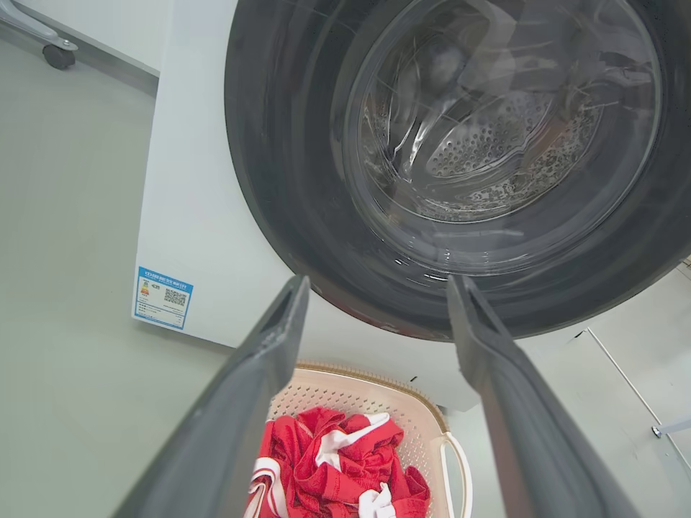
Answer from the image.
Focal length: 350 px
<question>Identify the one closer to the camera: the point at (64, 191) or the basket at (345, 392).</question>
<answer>basket at (345, 392)</answer>
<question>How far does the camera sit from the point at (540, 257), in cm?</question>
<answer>40.2</answer>
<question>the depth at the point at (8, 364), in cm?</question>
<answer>42.8</answer>
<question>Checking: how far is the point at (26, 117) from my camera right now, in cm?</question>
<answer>70.7</answer>
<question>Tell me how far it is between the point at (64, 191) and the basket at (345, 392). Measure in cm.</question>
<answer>59.1</answer>
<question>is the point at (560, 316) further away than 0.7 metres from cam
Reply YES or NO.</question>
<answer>NO.</answer>
